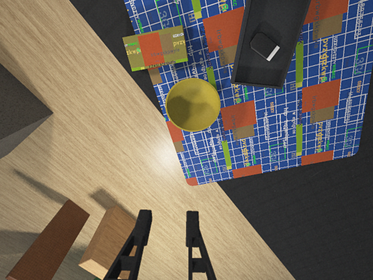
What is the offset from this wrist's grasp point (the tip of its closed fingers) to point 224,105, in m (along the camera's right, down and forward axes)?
(0.087, -0.118, 0.258)

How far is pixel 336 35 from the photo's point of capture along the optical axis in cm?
31.4

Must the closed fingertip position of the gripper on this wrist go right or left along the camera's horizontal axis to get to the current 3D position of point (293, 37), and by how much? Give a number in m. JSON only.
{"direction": "right", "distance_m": 0.190}

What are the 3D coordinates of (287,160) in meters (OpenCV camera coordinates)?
(0.234, 0.047, 0.431)

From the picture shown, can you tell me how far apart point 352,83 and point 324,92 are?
0.160 ft

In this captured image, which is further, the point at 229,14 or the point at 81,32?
the point at 81,32

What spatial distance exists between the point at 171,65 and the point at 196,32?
70 mm

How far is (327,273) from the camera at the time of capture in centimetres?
63.5

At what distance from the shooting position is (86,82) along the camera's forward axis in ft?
3.78

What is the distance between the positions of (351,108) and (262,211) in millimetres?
318

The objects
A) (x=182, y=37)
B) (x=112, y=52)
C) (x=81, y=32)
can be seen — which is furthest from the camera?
(x=81, y=32)

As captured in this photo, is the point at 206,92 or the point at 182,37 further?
the point at 206,92

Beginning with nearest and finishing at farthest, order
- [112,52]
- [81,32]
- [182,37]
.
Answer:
[182,37] < [112,52] < [81,32]

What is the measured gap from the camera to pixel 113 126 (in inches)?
50.56

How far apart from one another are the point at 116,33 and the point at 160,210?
5.085 ft

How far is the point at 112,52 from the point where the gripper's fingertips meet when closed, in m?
0.33

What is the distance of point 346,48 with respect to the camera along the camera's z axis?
0.32m

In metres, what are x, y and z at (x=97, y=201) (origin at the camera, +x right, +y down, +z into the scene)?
(-0.774, 0.541, 1.622)

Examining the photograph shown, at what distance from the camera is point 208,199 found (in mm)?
1568

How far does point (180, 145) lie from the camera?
1.385 feet

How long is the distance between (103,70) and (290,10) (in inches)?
42.19

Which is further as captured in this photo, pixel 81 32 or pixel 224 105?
pixel 81 32

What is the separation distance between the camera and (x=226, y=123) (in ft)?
1.29

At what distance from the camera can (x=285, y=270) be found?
2004 millimetres

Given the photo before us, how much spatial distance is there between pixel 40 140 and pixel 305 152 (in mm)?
1620

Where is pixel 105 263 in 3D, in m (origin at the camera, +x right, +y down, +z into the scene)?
(-0.559, 0.851, 1.279)
